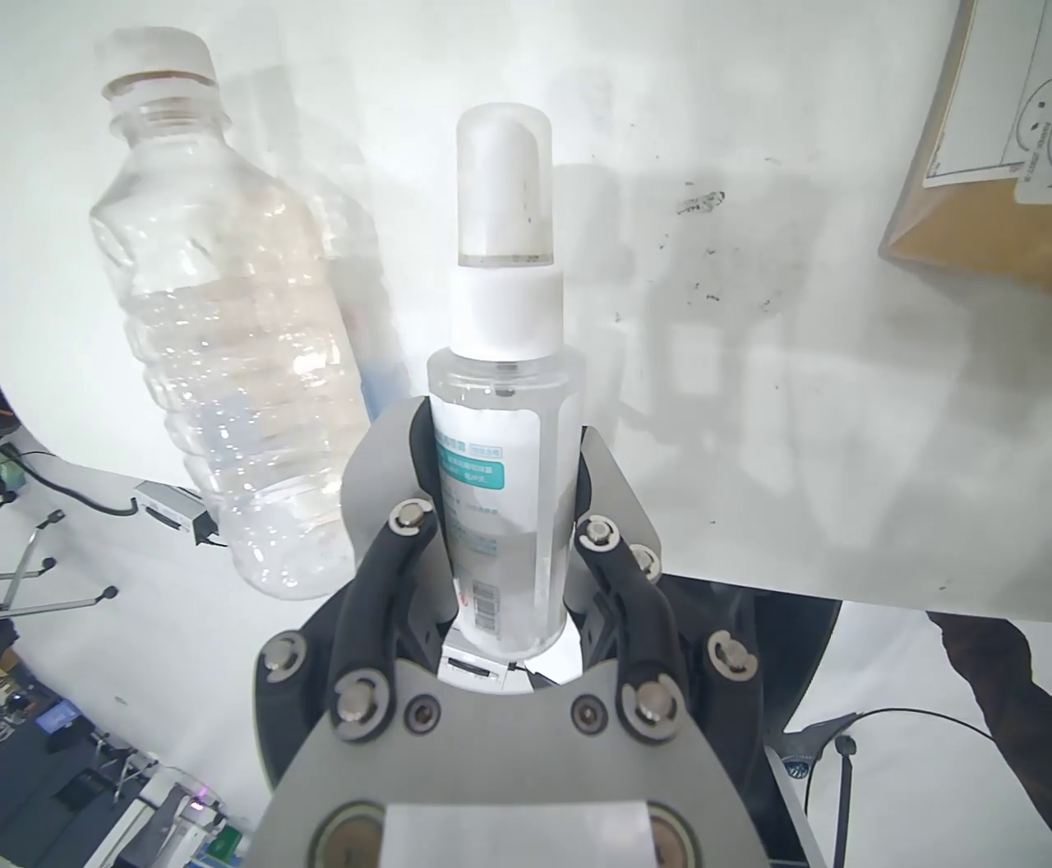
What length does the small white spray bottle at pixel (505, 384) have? about 146 mm
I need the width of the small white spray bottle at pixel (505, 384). about 38 mm
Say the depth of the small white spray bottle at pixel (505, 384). about 89 mm
